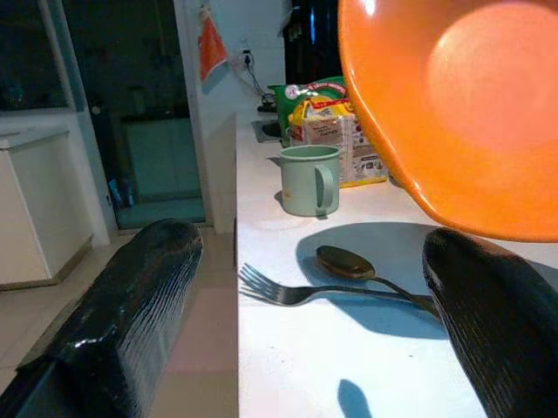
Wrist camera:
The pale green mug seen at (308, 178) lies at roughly 17.7 inches from the camera.
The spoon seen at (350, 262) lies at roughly 13.2 inches from the camera.
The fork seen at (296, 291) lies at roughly 12.1 inches from the camera.
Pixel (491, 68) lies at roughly 8.3 inches from the camera.
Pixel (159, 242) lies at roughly 3.1 inches from the camera.
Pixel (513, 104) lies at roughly 8.1 inches from the camera.
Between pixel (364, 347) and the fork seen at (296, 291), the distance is 3.2 inches.
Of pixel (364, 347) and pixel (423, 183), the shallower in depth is pixel (423, 183).
